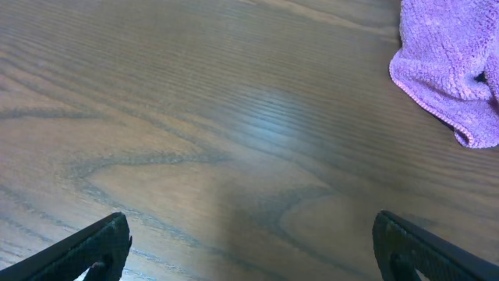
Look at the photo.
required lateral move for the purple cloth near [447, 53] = Right.
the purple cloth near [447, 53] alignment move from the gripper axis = 18 cm right; 5 cm up.
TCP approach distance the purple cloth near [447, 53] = 17 cm.
